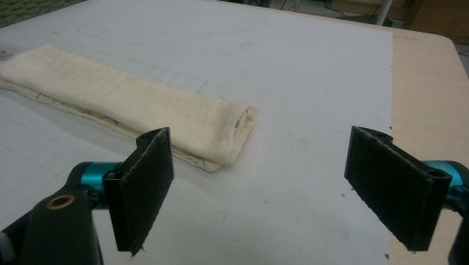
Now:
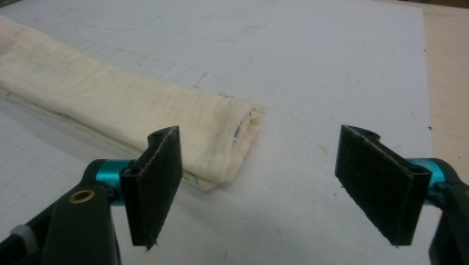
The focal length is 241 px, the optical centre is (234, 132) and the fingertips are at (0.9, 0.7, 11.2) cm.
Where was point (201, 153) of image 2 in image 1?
[208, 142]
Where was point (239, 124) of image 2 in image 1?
[239, 118]
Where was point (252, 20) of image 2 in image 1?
[247, 38]
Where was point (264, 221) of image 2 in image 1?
[256, 194]
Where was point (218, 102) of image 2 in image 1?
[220, 103]
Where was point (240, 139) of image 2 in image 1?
[239, 131]
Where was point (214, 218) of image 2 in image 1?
[217, 191]
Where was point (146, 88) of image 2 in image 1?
[159, 92]
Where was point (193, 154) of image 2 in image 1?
[202, 142]
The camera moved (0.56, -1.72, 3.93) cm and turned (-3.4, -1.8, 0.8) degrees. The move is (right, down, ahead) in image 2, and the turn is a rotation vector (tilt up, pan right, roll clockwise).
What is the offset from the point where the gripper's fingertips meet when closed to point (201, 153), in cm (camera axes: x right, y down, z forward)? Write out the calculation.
In image 1: (208, 142)
Lens distortion: small
Corrected for the turn = (208, 142) rotated by (3.4, 1.8, -0.8) degrees = (216, 128)
Disparity in y = 128 - 153 = -25 px
Pixels from centre = 128 - 132 = -4 px
Depth = (focal length × move down - pixels from centre × move ahead) / disparity = (241 × (-1.72) - (-4) × 3.93) / (-25) = (-414.52 - (-15.72)) / (-25) = -398.8 / (-25) = 16.0 cm
Right of the camera = (x - centre x) × depth / focal length = (201 - 234) × 16.0 / 241 = -2.2 cm
Down from the camera = (y - centre y) × depth / focal length = (153 - 132) × 16.0 / 241 = 1.4 cm
From the fingertips = (right, down, depth) - fingertips = (-2.2, 1.4, 16.0) - (0.9, 0.7, 11.2) = (-3.1, 0.7, 4.8) cm
Between the fingers? no
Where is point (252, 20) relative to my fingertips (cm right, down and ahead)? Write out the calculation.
In image 1: (247, 38)
Lens distortion: small
Corrected for the turn = (247, 38) rotated by (3.4, 1.8, -0.8) degrees = (254, 21)
Disparity in x = 254 - 252 = 2 px, too small to triangulate
Estimated depth ≈ 31.9 cm
Right of the camera = (x - centre x) × depth / focal length = (252 - 234) × 31.9 / 241 = 2.4 cm
Down from the camera = (y - centre y) × depth / focal length = (20 - 132) × 31.9 / 241 = -14.8 cm
From the fingertips = (right, down, depth) - fingertips = (2.4, -14.8, 31.9) - (0.9, 0.7, 11.2) = (1.5, -15.5, 20.7) cm
Between the fingers? no
